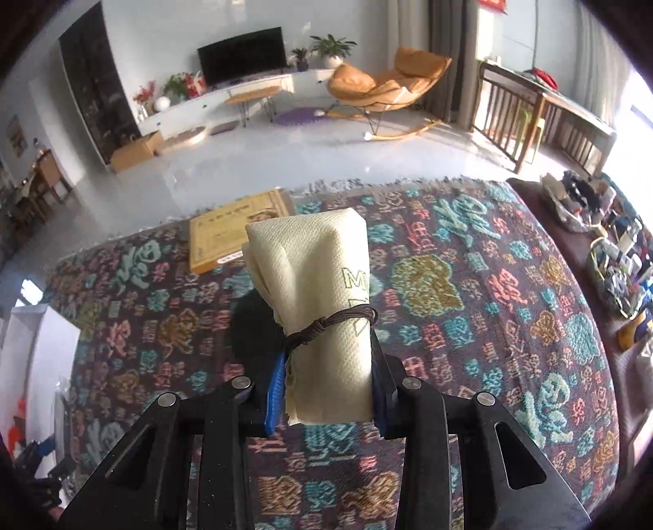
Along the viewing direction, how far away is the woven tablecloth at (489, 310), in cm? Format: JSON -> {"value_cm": 29.1}
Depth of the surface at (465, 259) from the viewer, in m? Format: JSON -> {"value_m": 0.345}
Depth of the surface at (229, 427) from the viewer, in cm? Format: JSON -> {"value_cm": 5.7}
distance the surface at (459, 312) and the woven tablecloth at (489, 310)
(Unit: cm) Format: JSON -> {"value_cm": 5.0}
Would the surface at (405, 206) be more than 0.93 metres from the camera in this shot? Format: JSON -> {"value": false}
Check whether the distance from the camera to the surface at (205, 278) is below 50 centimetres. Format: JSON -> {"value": true}
